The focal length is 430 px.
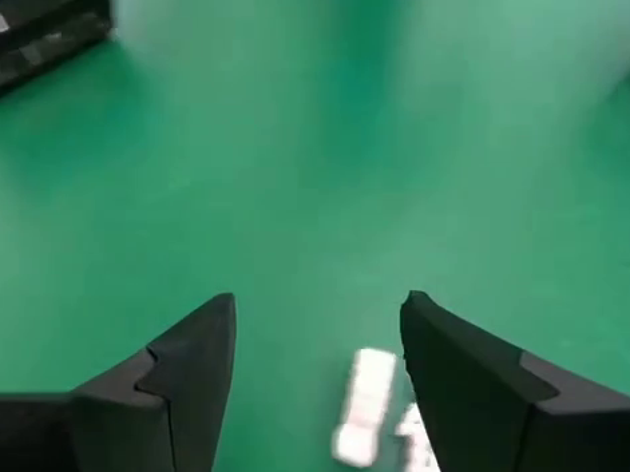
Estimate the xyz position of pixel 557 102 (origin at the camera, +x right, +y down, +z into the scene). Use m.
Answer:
(0.127, -0.070, 0.239)

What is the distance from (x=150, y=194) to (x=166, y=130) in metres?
0.038

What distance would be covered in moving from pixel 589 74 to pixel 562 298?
14.4 centimetres

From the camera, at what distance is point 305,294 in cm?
17.1

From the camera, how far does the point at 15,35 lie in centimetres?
19.5

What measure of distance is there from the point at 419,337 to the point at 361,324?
7.3 cm

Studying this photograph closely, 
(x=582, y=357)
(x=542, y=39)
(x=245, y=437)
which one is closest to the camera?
(x=245, y=437)

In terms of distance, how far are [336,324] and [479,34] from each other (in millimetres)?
199

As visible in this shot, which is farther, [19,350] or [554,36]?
[554,36]

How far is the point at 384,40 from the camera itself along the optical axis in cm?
25.2

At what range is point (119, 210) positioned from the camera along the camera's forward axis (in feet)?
0.599

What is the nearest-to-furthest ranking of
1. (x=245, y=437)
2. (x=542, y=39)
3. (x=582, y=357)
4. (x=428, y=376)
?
1. (x=428, y=376)
2. (x=245, y=437)
3. (x=582, y=357)
4. (x=542, y=39)

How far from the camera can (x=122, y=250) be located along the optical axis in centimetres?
17.4

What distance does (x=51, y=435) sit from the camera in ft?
0.112

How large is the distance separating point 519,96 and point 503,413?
212 millimetres

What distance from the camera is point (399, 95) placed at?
0.758 feet

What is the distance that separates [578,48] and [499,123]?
0.083 meters

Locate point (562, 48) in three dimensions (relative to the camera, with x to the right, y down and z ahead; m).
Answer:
(0.141, -0.107, 0.260)

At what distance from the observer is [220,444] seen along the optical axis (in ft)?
0.465

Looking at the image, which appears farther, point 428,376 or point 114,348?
point 114,348

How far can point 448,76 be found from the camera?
24.1 cm

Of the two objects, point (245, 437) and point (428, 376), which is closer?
point (428, 376)

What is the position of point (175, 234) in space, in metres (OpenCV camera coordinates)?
(-0.059, -0.001, 0.179)
